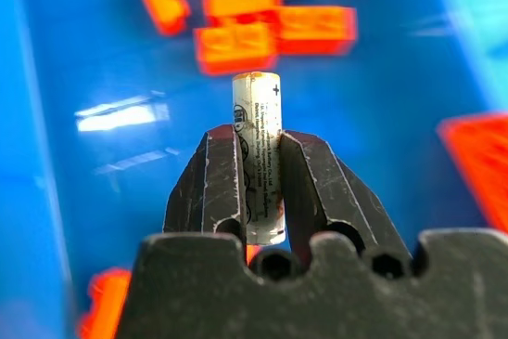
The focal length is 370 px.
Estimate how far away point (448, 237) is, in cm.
6.2
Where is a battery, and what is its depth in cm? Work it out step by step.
Location: (257, 152)
Endpoints: (256, 72), (261, 243)
Size in the image = sqrt((261 - 256)^2 + (243 - 72)^2) = 171 px
Real size: about 5.1 cm
Distance from the camera = focal length * real size / size in the image = 370 * 5.1 / 171 = 11.0 cm
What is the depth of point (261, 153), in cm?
10.8
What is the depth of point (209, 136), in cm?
9.9
